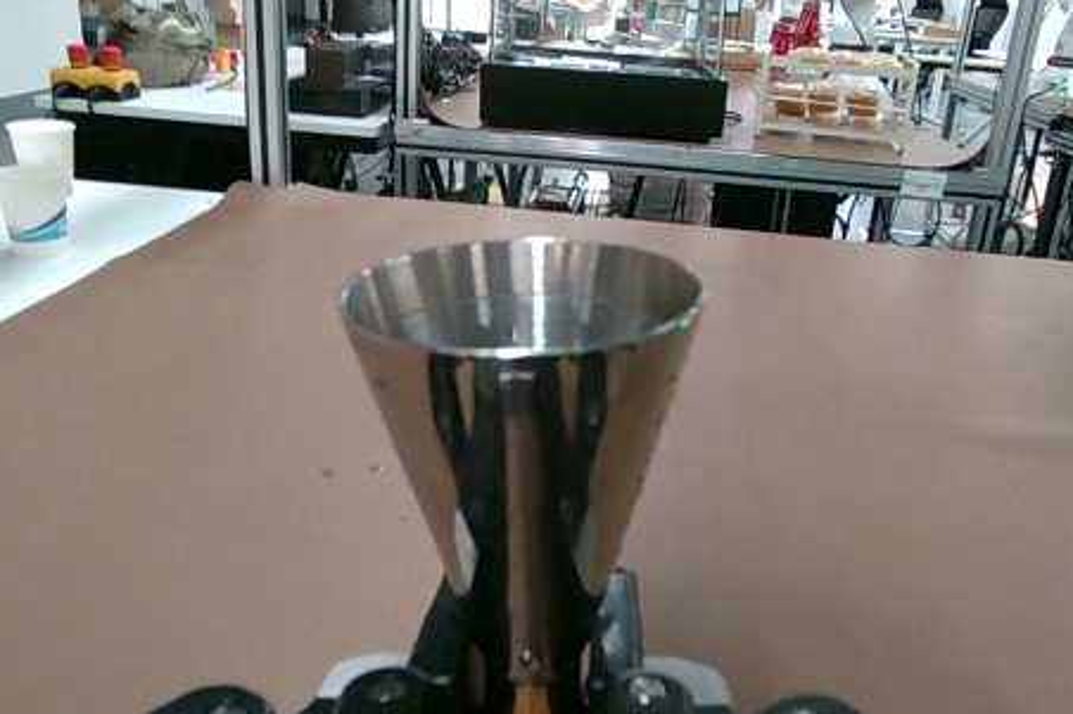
Prompt: Between the cup at pixel column 32, row 190 and the metal jigger at pixel column 523, row 361, which is nearer the lens? Tell me briefly.
Response: The metal jigger is nearer.

Prompt: How long is it, the cup at pixel column 32, row 190? Tell me briefly.
Response: 8.9cm end to end.

